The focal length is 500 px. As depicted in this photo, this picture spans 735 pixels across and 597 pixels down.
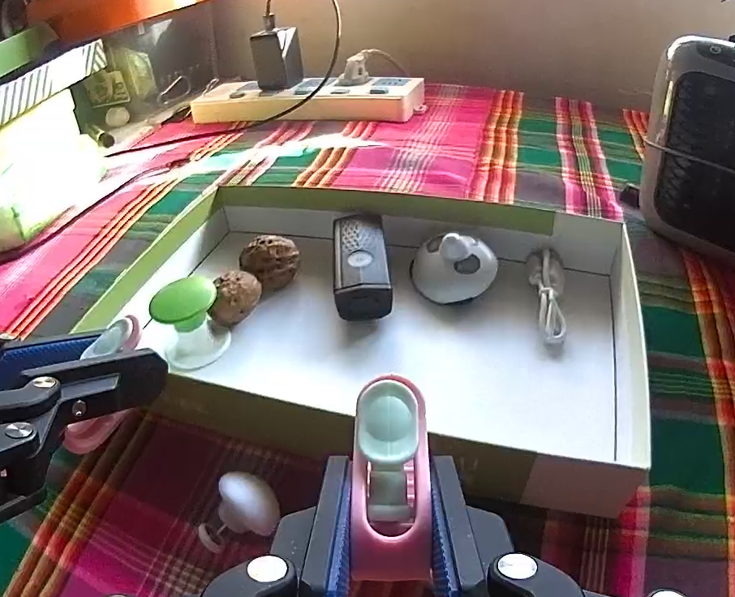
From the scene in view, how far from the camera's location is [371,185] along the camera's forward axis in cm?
35.2

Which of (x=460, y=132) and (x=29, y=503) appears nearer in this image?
(x=29, y=503)

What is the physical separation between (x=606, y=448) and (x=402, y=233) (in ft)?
0.523

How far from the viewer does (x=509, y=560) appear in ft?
0.250

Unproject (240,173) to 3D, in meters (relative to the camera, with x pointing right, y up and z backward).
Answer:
(-0.105, 0.104, -0.397)

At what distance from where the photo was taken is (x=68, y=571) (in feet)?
0.494

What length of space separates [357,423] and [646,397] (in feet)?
0.338

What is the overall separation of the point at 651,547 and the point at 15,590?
25.2cm

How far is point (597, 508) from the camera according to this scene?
0.486 feet

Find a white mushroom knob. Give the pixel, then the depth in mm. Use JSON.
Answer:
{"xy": [247, 504], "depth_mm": 150}

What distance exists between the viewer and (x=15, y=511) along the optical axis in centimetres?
8.6

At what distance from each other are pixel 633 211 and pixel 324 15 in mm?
504

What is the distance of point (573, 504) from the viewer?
0.151 metres

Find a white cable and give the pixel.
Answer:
[547,298]

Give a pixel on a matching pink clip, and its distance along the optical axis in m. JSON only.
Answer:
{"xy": [388, 427], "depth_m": 0.114}

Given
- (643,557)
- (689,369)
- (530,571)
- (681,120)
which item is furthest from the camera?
(681,120)

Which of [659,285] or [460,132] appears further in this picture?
[460,132]

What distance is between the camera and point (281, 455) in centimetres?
18.9

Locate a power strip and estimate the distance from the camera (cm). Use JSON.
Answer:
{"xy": [363, 108], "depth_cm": 45.7}

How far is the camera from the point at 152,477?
18.5 centimetres

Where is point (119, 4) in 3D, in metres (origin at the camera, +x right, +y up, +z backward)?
(-0.301, 0.366, -0.479)
